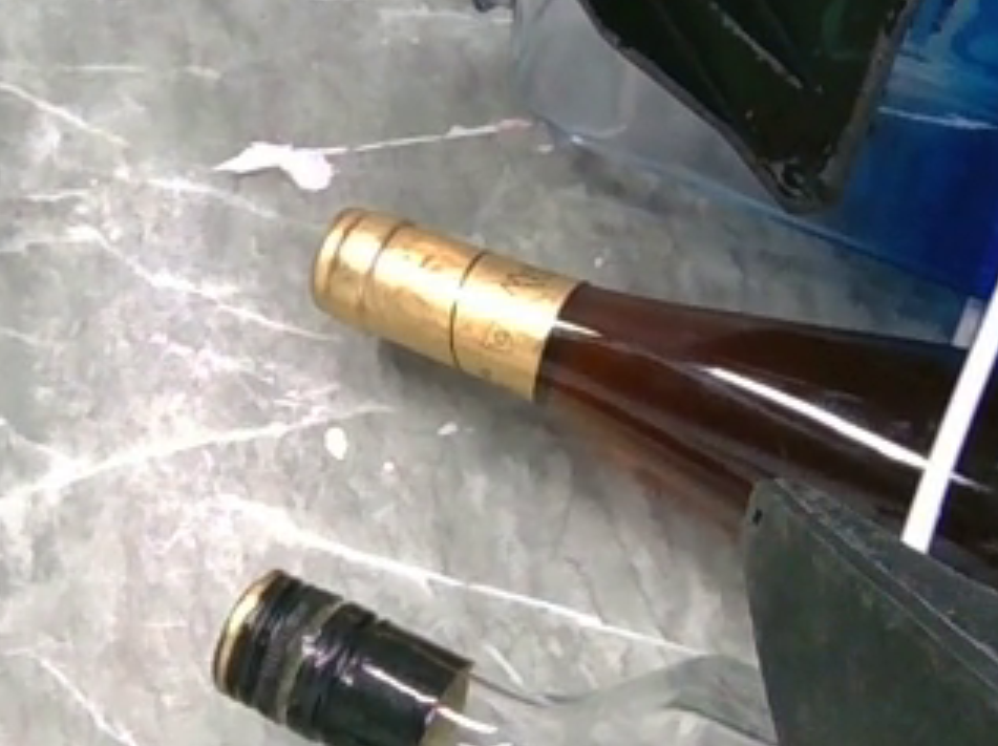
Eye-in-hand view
A gripper closing on the gold cap located at (x=461, y=303) needs an opening of about 2.8 centimeters.
